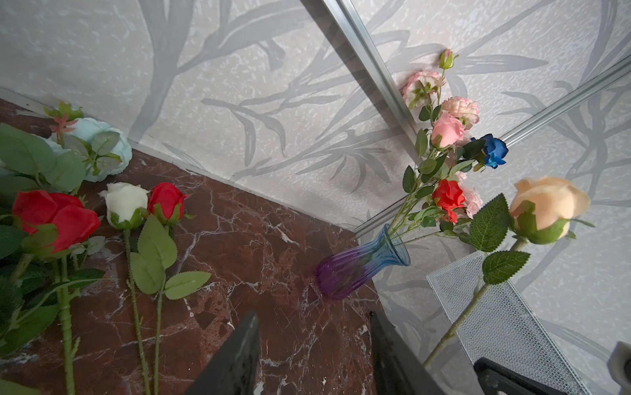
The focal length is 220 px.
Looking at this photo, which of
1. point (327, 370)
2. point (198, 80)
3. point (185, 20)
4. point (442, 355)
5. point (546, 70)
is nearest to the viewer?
point (185, 20)

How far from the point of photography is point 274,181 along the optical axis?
609mm

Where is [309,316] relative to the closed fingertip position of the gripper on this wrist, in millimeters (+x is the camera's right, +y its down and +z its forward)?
(-10, 201, 404)

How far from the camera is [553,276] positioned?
23.29 inches

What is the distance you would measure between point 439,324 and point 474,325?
104 mm

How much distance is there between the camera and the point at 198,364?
0.977ft

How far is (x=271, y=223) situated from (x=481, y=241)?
44.0 cm

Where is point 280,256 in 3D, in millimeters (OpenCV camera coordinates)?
(-80, 132, 523)

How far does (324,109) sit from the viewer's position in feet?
1.585

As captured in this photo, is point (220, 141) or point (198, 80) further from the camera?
point (220, 141)

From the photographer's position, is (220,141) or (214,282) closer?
(214,282)

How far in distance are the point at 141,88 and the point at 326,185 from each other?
1.561ft

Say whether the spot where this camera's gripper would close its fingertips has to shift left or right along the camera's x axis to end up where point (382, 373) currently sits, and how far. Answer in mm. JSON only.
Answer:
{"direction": "right", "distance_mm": 24}

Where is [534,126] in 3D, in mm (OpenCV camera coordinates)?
(689, -206, 691)

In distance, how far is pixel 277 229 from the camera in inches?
22.30

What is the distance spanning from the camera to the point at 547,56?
52.8 centimetres

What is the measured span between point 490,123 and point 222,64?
2.463 feet

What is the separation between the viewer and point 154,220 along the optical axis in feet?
0.941

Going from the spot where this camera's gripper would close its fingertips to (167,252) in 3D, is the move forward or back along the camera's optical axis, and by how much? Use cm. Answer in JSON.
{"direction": "forward", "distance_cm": 20.0}

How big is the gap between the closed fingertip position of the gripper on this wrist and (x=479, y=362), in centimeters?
23.6

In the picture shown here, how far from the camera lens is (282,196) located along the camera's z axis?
2.170ft

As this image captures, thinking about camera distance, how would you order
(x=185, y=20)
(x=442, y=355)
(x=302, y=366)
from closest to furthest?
(x=185, y=20), (x=302, y=366), (x=442, y=355)

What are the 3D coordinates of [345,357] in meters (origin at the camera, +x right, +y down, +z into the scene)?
(0.073, 0.350, 0.516)

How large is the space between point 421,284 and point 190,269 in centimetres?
74.3

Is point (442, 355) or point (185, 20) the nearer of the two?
point (185, 20)

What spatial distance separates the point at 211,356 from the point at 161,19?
442 millimetres

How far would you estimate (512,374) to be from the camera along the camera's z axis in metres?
0.213
